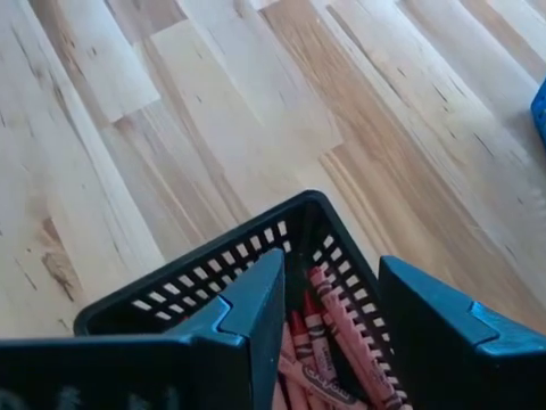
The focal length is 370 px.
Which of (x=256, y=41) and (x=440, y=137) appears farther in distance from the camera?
(x=256, y=41)

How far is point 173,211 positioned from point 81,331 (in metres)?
0.087

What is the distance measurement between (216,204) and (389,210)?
0.333 feet

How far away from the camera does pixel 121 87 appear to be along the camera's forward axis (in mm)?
247

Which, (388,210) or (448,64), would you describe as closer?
(388,210)

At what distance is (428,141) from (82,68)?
23.0cm

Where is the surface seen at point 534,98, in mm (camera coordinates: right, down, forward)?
(176, -72, 231)

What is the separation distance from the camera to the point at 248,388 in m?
0.062

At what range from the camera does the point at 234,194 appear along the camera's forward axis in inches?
8.68

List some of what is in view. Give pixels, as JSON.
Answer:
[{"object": "black mesh plastic basket", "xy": [220, 273]}]

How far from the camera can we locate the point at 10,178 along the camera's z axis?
23.0 centimetres

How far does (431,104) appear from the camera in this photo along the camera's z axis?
0.767 feet

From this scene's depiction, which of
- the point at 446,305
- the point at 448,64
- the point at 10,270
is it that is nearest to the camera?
the point at 446,305

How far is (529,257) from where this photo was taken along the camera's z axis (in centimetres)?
20.0

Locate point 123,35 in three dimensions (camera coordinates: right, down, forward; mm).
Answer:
(-102, -116, 260)

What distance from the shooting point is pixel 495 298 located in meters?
0.194

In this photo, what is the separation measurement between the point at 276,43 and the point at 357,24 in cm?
6.0

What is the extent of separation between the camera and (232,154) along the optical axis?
228 millimetres
